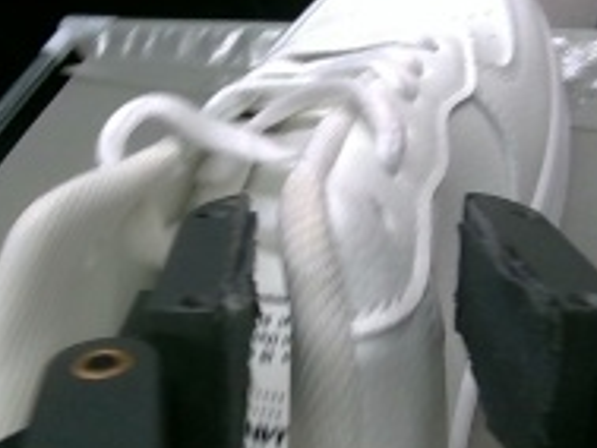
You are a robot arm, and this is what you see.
Which is closest to the camera between point 80,118 and point 181,329?
A: point 181,329
B: point 80,118
Answer:
A
I need the actual distance from point 45,178 to point 45,77, not the on-screen one.
A: 37 mm
B: 65 mm
C: 20 mm
D: 117 mm
Answer:
B
If I'm looking through this camera, how far away is point 45,178?
A: 307 mm
B: 449 mm
C: 656 mm
Answer:
A
Give me the depth of point 11,165.
A: 318 mm
B: 126 mm
C: 200 mm
D: 504 mm
Answer:
A
Let me check the distance from point 11,165 to point 80,118.
A: 20 mm
B: 11 mm
C: 38 mm
D: 72 mm
Answer:
C
What's the z-distance of point 45,77 from the camera?
A: 343 mm
B: 692 mm
Answer:
A
